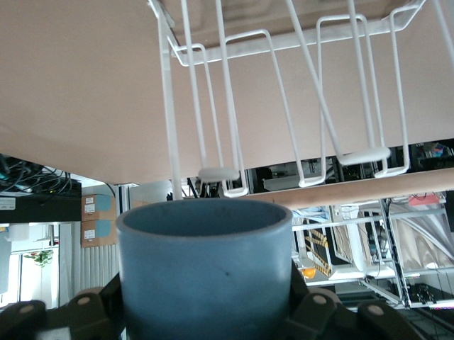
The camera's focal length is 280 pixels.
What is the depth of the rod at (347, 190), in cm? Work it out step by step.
Actual size ≈ 1.3 cm
Edge pixels: (347, 182), (349, 202)
Size in pixels = sqrt((349 - 347)^2 + (202 - 182)^2) = 20 px
Distance = focal length * actual size / size in pixels = 280 * 1.3 / 20 = 18.2 cm
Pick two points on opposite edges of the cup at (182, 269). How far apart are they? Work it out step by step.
Actual size ≈ 6.5 cm
Edge pixels: (120, 269), (291, 269)
Size in pixels = 291 - 120 = 171 px
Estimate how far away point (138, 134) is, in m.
0.49
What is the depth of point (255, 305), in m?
0.09
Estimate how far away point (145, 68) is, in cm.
30.8
